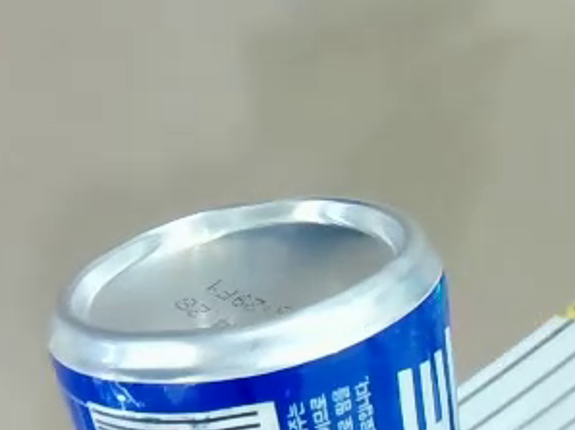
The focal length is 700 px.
Q: Depth of the can at pixel (267, 427) from the viewer? In cm, please.
A: About 7.5 centimeters from the camera.
Q: Let me check the distance from the can at pixel (267, 427) to point (458, 240). In cm, please.
A: Just about 35.3 centimeters.
Q: depth from camera for point (516, 191)
In cm, please.
A: Close to 41.0 centimeters.
Q: I want to know how far point (311, 270) is from the camera. In cm, please.
A: It's roughly 9.0 centimeters from the lens.
Q: Give me the depth of point (367, 10). In cm, please.
A: 36.5 centimeters.
Q: Could you estimate how far point (31, 193) is from the camera? In cm, please.
A: Maybe 36.1 centimeters.
Q: Point (311, 270) is how far from point (367, 10)? In cm, please.
A: That's roughly 30.2 centimeters.
Q: depth of point (411, 328)
In cm, please.
A: Its depth is about 8.1 centimeters.
